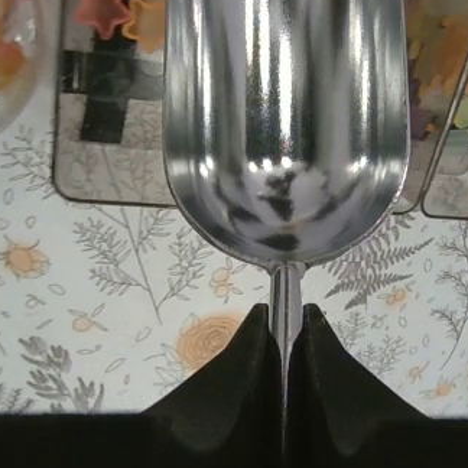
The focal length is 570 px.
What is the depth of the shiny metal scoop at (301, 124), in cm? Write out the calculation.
True size ≈ 5.7 cm
Edge pixels: (165, 124), (408, 124)
Size in the image = 408 − 165 = 243 px
Distance = focal length × true size ÷ size in the image = 570 × 5.7 ÷ 243 = 13.4 cm
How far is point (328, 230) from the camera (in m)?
0.131
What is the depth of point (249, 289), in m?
0.326
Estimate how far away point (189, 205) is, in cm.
13.3
